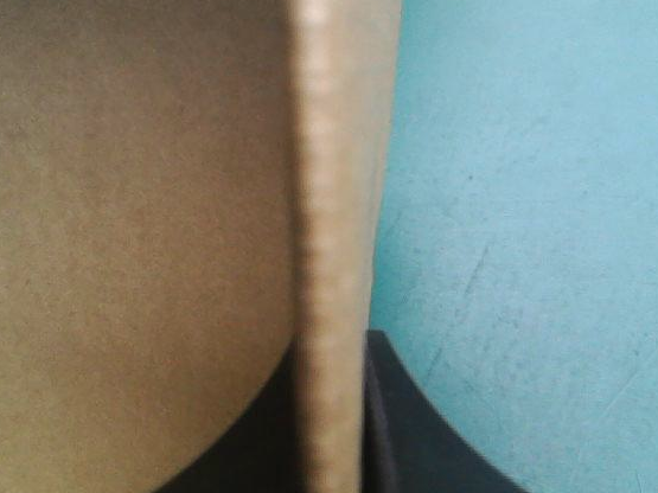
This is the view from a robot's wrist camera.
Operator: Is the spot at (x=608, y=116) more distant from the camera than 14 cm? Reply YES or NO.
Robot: YES
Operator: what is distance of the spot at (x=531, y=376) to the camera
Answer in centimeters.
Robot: 28.0 cm
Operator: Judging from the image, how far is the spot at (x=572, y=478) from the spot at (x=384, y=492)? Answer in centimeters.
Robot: 23.6 cm
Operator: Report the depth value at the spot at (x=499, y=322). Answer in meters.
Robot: 0.286 m
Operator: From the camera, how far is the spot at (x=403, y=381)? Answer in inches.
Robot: 3.8 in
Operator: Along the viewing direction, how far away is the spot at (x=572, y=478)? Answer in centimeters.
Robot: 26.9 cm
